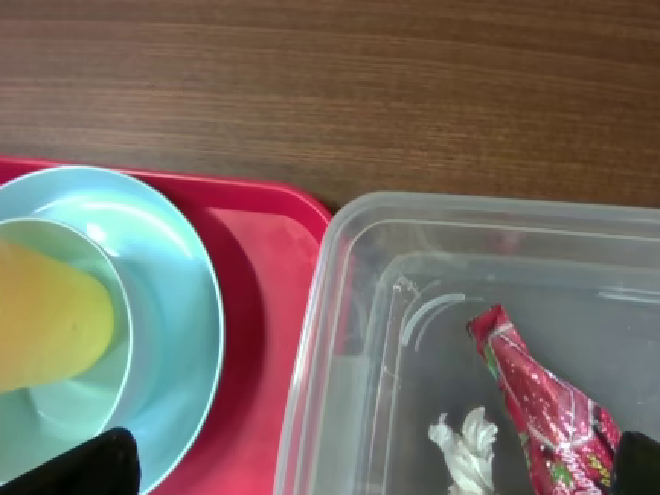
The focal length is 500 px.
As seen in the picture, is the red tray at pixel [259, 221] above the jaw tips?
yes
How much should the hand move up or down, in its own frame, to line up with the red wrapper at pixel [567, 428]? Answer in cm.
8 down
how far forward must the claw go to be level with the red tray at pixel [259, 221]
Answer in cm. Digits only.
18
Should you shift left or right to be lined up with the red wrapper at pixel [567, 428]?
right
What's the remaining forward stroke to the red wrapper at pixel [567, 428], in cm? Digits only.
9
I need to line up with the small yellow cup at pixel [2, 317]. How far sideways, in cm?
14 left
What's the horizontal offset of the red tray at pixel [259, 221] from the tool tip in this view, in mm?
63 left
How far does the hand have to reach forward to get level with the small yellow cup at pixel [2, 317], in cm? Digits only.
8
